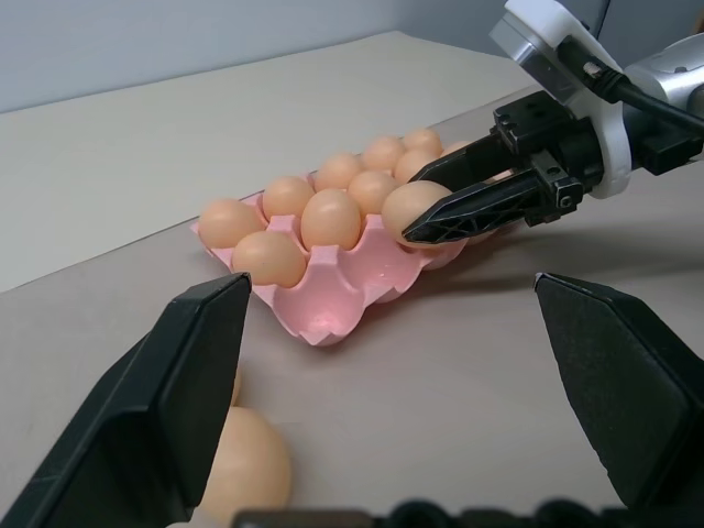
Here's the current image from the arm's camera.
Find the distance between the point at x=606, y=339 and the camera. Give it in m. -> 0.077
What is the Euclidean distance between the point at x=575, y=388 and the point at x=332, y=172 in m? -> 0.252
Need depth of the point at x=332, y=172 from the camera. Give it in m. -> 0.315
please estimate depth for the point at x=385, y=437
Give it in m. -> 0.196
